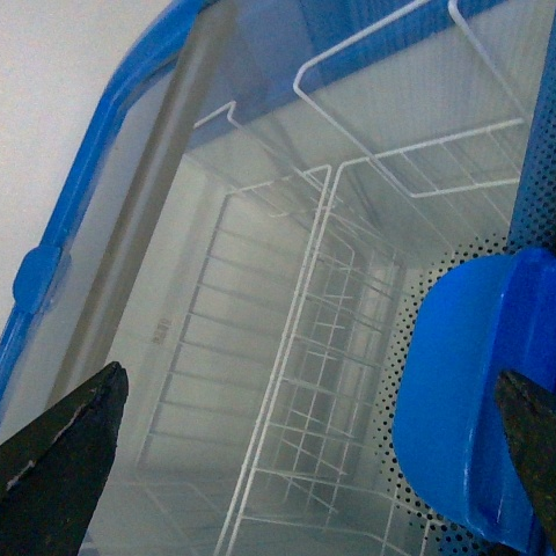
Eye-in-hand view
How far from the camera would you say the fridge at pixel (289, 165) is, in inches? Number only. 19.7
